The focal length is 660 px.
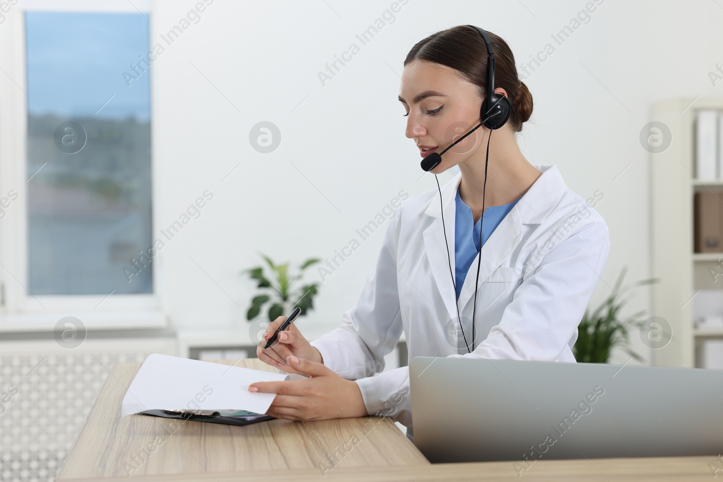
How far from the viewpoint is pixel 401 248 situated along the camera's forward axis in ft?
5.01

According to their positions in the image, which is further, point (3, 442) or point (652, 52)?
point (652, 52)

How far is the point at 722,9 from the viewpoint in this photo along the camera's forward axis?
11.2 ft

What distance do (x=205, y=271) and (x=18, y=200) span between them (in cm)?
98

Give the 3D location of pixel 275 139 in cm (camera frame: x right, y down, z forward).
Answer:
(-41, -48, 311)

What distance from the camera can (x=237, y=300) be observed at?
312cm

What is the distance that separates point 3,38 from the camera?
3108mm

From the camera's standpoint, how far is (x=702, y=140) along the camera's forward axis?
3.11 m

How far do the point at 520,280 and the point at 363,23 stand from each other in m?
2.19

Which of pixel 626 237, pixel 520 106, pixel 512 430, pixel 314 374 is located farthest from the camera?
pixel 626 237

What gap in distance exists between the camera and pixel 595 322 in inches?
121

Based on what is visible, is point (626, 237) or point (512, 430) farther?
point (626, 237)

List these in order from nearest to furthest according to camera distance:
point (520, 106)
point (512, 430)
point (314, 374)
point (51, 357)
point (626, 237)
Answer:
point (512, 430) < point (314, 374) < point (520, 106) < point (51, 357) < point (626, 237)

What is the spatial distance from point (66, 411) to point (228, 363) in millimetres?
1944

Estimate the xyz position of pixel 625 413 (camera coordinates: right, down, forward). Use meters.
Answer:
(0.33, 0.22, 0.83)

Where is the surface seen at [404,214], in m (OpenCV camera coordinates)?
(0.10, -0.06, 1.57)

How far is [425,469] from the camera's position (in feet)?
2.64

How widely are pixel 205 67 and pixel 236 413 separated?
2.37 metres

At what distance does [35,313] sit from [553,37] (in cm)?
287

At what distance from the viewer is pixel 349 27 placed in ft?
10.4

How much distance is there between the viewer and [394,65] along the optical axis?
3196mm

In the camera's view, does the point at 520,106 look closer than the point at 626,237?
Yes

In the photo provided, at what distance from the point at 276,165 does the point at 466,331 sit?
6.40 ft
